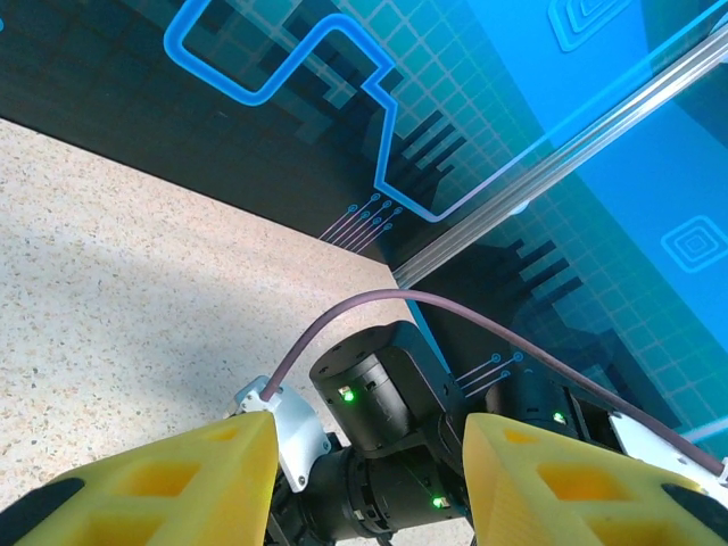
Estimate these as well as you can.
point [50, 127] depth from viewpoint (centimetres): 45.1
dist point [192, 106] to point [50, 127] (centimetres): 14.3
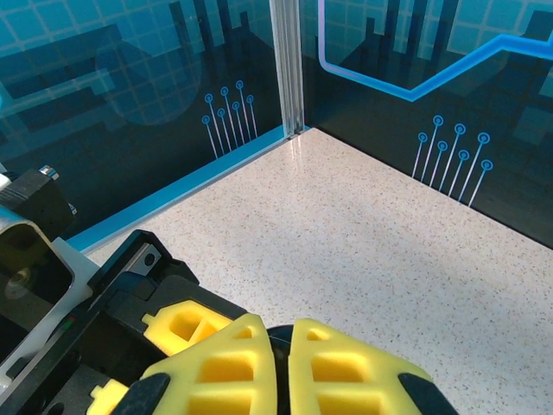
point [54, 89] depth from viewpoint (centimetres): 49.4
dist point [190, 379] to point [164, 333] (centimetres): 6.8
